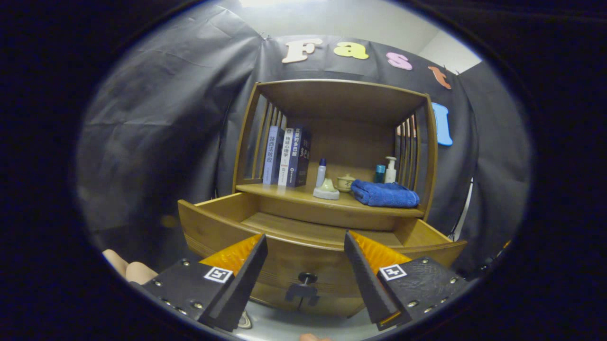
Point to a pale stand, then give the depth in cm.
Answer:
[326, 191], 41.6 cm

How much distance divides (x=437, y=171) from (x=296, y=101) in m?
0.849

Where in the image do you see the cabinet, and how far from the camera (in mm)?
[429,156], 321 mm

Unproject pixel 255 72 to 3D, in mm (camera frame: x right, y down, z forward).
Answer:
(-327, -758, 729)

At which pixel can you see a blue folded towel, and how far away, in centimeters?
(384, 194), 35.5 centimeters

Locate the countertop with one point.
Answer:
[294, 191]

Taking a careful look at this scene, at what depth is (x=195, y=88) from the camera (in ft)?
1.430

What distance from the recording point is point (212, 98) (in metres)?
0.552

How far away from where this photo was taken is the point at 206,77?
46.4cm

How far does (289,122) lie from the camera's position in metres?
0.750

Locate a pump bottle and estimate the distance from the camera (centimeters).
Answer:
(390,170), 55.9 centimeters

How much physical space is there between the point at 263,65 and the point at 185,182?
0.937 metres

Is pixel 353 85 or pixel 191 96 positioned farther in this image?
pixel 191 96

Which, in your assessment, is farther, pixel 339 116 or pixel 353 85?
pixel 339 116

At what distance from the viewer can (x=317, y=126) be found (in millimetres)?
722

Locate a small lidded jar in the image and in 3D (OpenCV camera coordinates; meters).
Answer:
(345, 183), at (0.148, 0.027, 0.576)

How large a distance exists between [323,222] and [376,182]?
29.9 centimetres

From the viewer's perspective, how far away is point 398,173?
1.843 feet

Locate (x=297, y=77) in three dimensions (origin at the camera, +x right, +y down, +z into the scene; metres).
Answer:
(-0.063, -0.733, 0.804)

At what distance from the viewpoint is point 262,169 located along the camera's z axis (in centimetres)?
56.6

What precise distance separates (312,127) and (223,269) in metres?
0.748

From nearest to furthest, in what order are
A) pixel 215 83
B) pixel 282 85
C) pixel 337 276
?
pixel 337 276, pixel 282 85, pixel 215 83

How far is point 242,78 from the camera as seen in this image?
686mm
